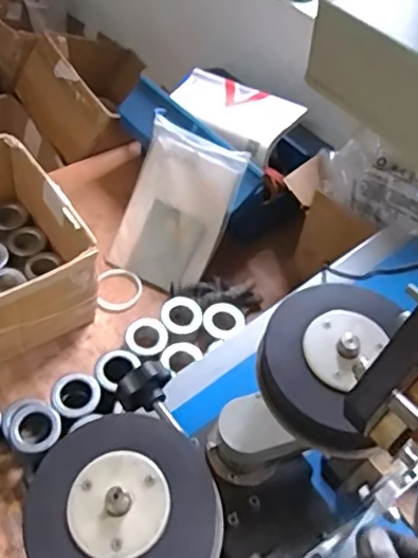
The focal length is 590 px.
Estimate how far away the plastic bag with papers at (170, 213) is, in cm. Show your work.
Edges: (202, 137), (148, 283)
Actual size ≈ 27.5 cm
Apparent size = √((202 - 148)² + (283 - 137)²) = 156 px
Depth = focal length · actual size / apparent size = 590 · 27.5 / 156 = 104.0 cm
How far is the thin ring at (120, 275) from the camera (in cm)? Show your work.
Edges: (99, 290), (143, 290)
Actual size ≈ 7.8 cm
Apparent size = 143 - 99 = 44 px
Depth = focal length · actual size / apparent size = 590 · 7.8 / 44 = 104.6 cm
